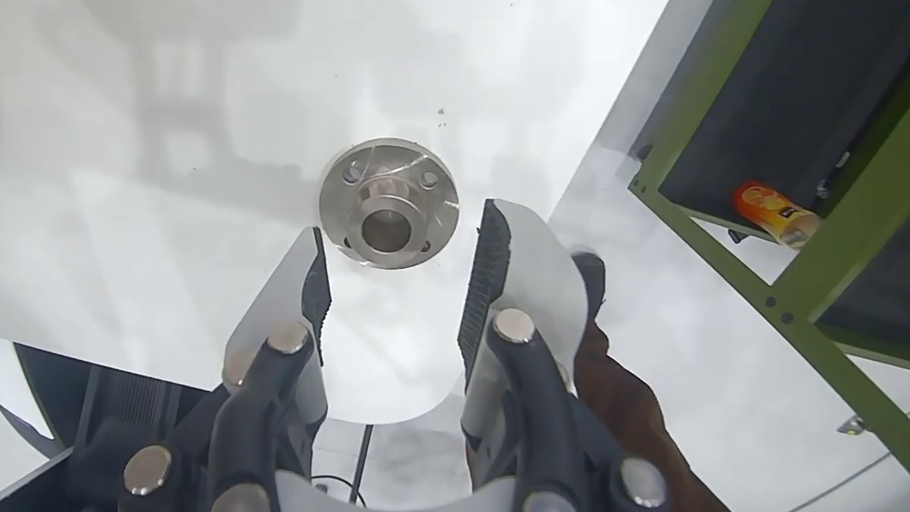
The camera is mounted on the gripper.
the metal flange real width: 56 millimetres.
